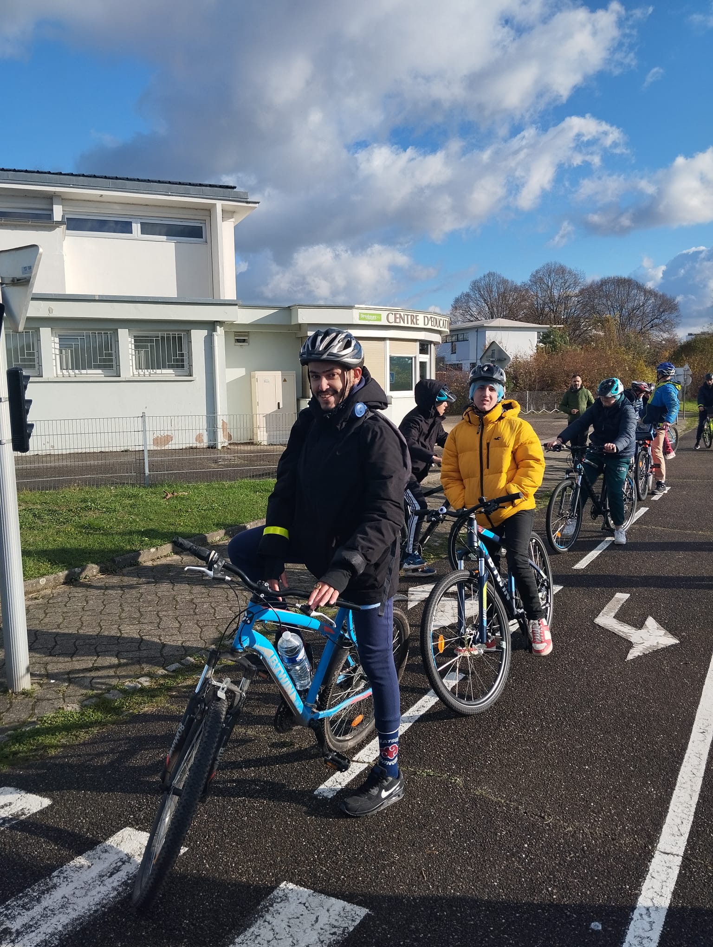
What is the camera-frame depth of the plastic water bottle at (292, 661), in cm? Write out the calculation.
Edge pixels: (285, 631), (303, 690)
True span across the view ~ 29.1 cm
Span in the image = sqrt((303 - 285)**2 + (690 - 631)**2) = 62 px
Focal length ~ 700 px
Distance = focal length * true span / span in the image = 700 * 29.1 / 62 = 328.5 cm
